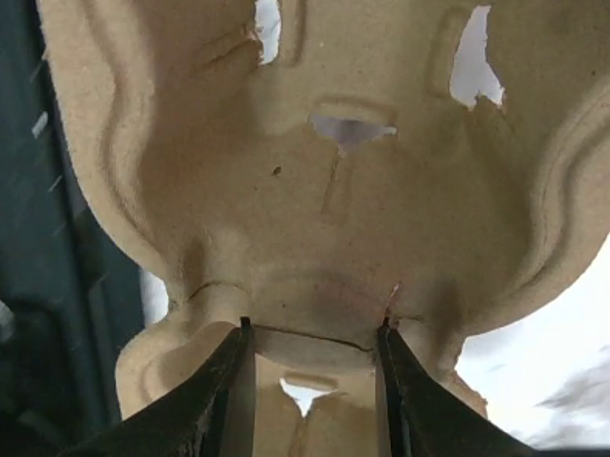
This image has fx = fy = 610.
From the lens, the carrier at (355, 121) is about 5.8 inches away.
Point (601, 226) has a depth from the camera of 4.1 inches.
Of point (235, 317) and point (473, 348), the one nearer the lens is point (235, 317).
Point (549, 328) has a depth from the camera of 9.1 inches.
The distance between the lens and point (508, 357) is 9.6 inches.
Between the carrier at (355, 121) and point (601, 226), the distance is 2.5 inches.
